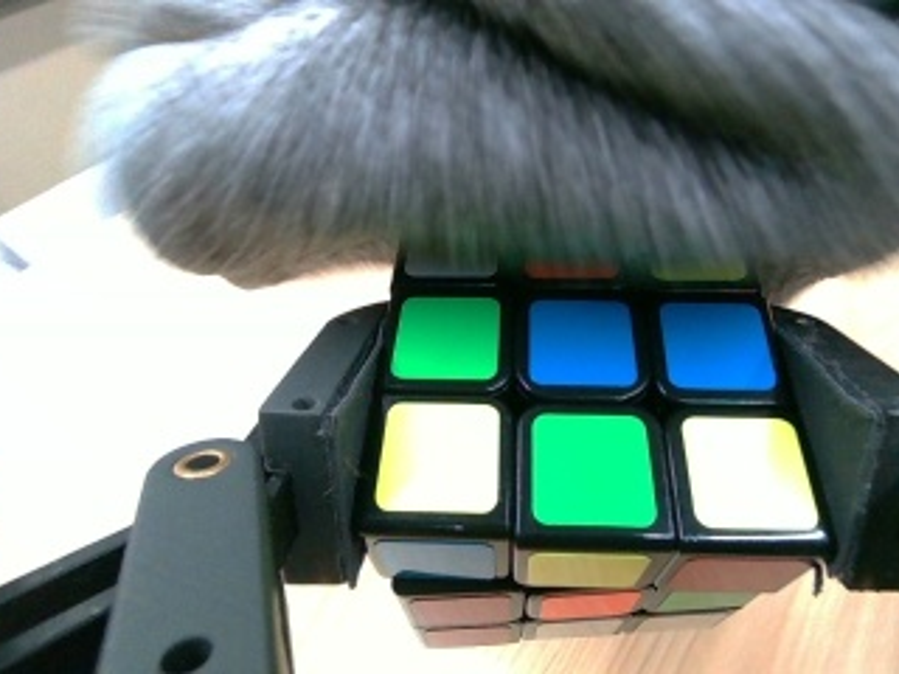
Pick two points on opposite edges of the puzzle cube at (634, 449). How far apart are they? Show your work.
Physical size: about 5.6 cm
Edges: (372, 449), (807, 449)
Size in pixels = 807 - 372 = 435 px
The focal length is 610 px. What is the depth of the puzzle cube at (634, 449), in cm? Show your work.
Distance from the camera = focal length * physical size / size in pixels = 610 * 5.6 / 435 = 7.9 cm
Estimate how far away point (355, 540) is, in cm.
7.7
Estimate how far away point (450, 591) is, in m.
0.087
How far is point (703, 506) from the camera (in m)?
0.074
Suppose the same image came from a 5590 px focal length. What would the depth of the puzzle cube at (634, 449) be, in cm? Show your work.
Distance from the camera = focal length * physical size / size in pixels = 5590 * 5.6 / 435 = 72.0 cm
